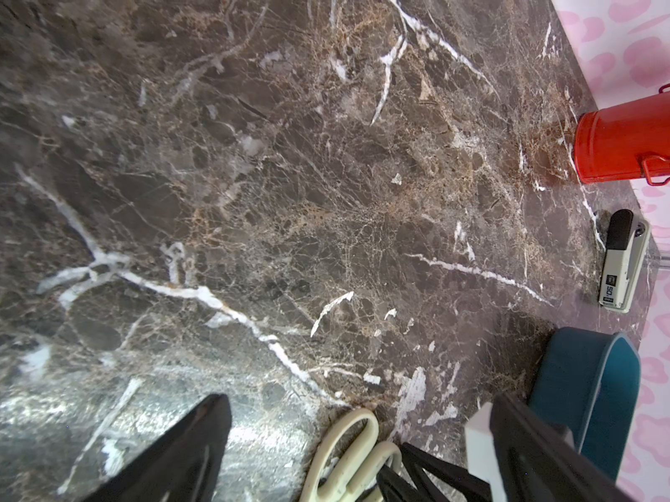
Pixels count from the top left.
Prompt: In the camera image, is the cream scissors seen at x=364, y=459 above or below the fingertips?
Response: Below.

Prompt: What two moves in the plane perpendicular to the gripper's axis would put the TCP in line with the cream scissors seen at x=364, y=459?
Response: 4 mm right / 151 mm down.

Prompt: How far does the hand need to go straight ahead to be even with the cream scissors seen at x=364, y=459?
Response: 67 mm.

